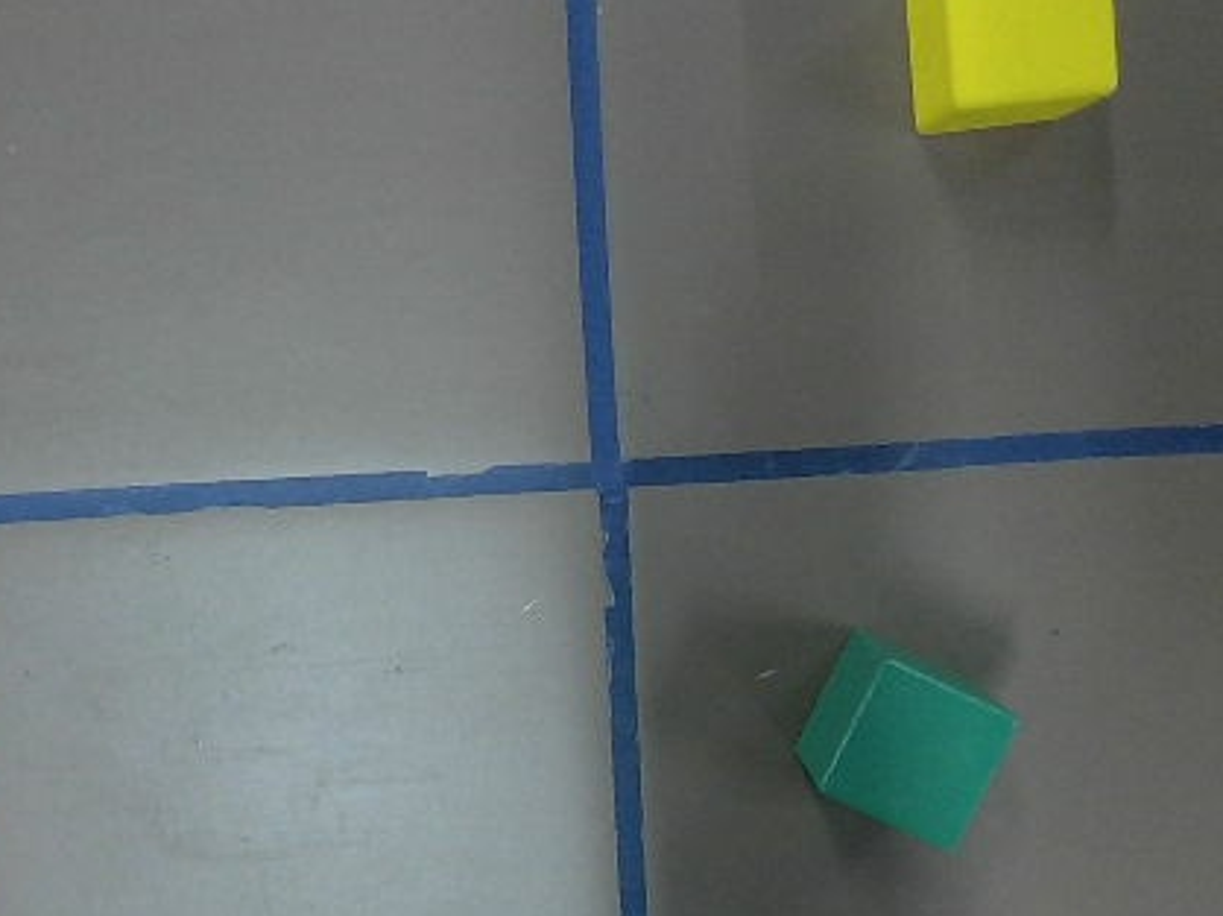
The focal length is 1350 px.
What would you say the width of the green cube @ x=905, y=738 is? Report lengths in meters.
~0.064 m
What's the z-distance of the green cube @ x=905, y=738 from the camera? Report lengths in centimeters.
~43.3 cm
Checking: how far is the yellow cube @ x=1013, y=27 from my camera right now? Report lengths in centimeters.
~40.5 cm
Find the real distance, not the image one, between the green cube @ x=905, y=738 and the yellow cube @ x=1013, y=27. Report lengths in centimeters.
~22.0 cm
